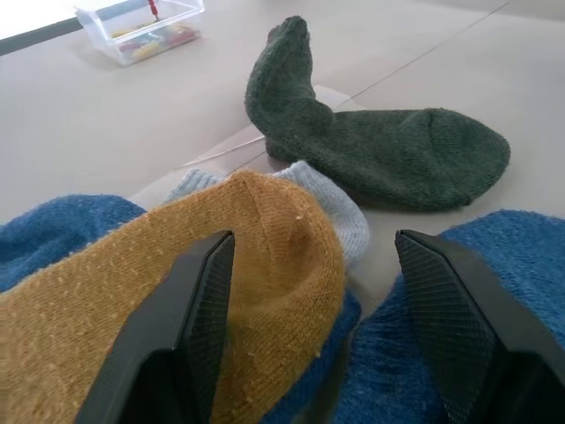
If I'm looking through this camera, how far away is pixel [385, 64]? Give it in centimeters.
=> about 25.2 centimeters
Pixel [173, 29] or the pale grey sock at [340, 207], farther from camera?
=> pixel [173, 29]
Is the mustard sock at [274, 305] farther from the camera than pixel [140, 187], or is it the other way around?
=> pixel [140, 187]
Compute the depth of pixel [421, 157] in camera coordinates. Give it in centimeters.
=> about 14.9 centimeters
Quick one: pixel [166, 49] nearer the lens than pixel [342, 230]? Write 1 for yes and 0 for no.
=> 0
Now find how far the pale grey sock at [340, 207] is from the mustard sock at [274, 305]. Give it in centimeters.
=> about 6.0 centimeters
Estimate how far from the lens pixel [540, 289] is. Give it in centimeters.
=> about 8.0 centimeters
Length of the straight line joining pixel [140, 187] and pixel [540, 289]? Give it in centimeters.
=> about 17.7 centimeters
